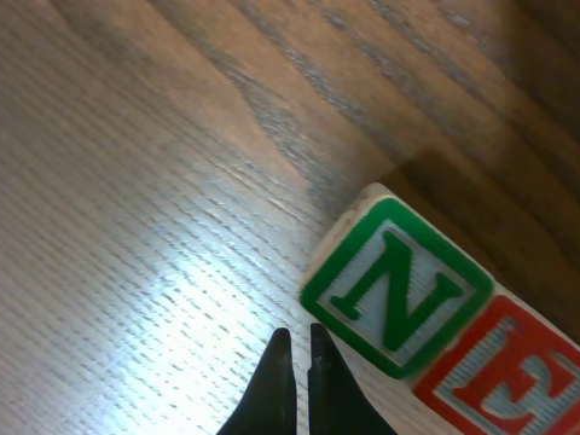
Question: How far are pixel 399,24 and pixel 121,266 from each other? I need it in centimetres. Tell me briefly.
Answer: The distance of pixel 399,24 from pixel 121,266 is about 10.4 cm.

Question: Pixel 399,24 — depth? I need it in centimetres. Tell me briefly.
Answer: Pixel 399,24 appears at a camera distance of 9.9 cm.

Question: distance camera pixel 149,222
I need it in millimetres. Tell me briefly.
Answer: Pixel 149,222 has a depth from the camera of 117 mm.

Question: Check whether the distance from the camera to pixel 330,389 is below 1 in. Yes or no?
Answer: no

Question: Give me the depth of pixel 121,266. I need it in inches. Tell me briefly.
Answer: Pixel 121,266 lies at roughly 4.7 in from the camera.

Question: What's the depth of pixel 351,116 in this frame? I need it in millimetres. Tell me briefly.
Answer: Pixel 351,116 lies at roughly 104 mm from the camera.

